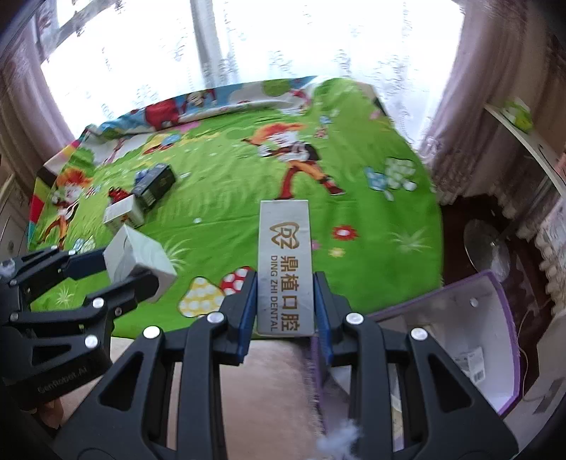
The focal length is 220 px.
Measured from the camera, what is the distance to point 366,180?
0.321 meters

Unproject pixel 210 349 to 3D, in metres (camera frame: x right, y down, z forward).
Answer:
(-0.025, 0.043, 0.061)

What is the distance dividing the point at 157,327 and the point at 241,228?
0.237 metres

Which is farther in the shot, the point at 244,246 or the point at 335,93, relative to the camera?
the point at 335,93

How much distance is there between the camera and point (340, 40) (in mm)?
503

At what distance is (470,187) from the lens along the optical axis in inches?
36.48

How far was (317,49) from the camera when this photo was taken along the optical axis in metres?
0.522

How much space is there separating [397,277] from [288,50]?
665 mm

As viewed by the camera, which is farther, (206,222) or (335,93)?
(335,93)

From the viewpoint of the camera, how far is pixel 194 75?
0.571 meters

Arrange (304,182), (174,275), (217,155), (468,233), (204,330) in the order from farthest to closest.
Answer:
1. (468,233)
2. (217,155)
3. (304,182)
4. (174,275)
5. (204,330)

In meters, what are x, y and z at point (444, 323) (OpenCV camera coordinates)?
(0.269, 0.174, 0.268)

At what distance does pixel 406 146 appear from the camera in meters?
0.293

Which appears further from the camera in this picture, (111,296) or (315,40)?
(315,40)

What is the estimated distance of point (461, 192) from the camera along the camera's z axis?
950 millimetres

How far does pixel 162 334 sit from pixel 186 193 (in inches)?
12.82

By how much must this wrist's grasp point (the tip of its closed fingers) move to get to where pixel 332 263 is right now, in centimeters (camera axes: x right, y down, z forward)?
(5.6, 1.6, 13.2)

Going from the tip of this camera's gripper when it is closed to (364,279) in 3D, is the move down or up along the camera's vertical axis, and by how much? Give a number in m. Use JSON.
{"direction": "down", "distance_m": 0.034}

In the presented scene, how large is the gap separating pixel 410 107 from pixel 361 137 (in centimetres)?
69.2

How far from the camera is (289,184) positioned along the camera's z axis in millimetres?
348

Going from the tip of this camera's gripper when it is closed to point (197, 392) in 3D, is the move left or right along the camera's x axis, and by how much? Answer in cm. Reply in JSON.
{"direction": "left", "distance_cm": 2.5}

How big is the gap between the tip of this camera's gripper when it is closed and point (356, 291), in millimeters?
143

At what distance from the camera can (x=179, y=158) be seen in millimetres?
420

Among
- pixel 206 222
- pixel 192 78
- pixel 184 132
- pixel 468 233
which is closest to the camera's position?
pixel 206 222

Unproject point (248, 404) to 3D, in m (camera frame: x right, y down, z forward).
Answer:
(-0.029, 0.145, 0.124)

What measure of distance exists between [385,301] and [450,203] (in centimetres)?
106.3

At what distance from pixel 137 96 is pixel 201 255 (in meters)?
0.695
